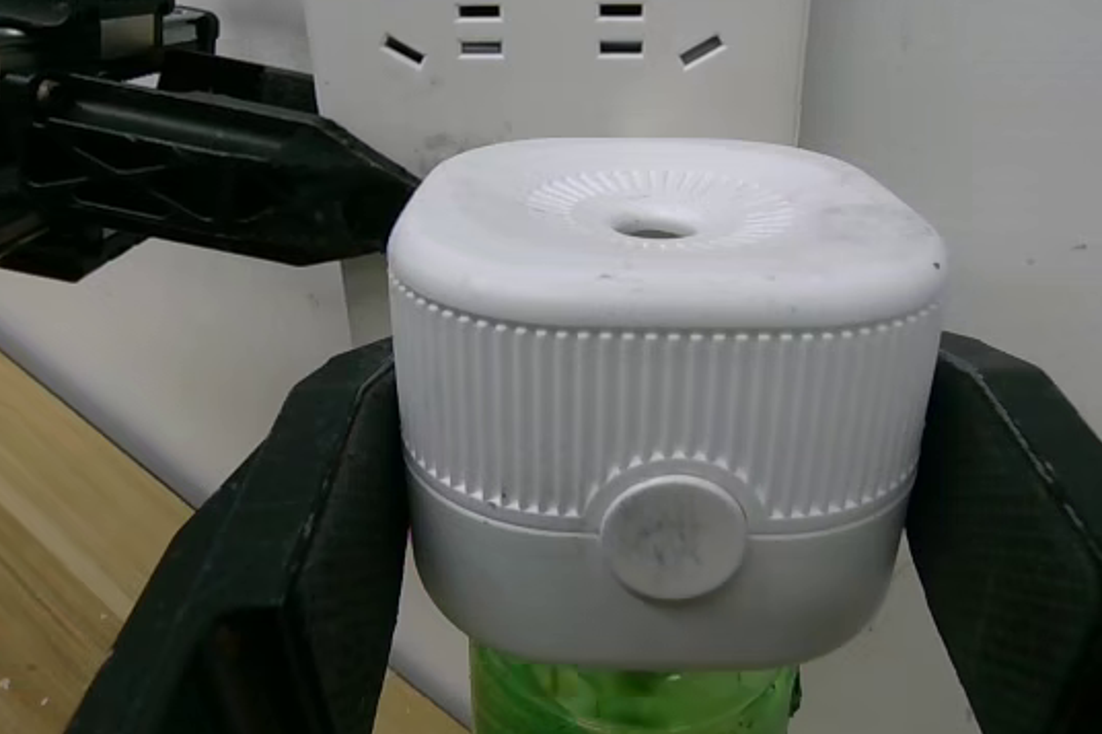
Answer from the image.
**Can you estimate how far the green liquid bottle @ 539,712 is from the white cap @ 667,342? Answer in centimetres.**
4.9 centimetres

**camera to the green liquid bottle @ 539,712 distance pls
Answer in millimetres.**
88 millimetres

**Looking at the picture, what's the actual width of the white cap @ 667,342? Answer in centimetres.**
5.0 centimetres

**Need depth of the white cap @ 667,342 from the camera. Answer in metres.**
0.067 metres

